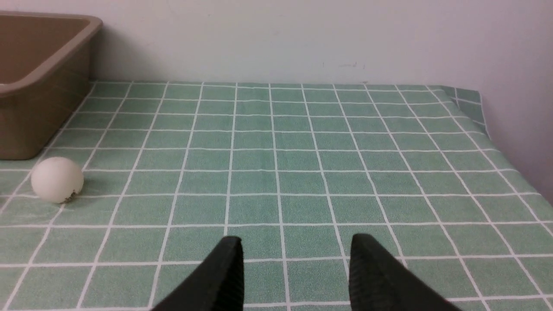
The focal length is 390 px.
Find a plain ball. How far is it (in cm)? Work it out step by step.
Pixel: (56, 176)
Edge pixels: (57, 157), (57, 203)
Span in the image = 203 − 157 = 46 px
Physical span ≈ 4.0 cm
Distance = focal length × physical span / span in the image = 390 × 4.0 / 46 = 33.9 cm
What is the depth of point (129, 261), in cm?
30.0
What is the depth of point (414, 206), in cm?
36.9
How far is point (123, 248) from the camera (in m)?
0.310
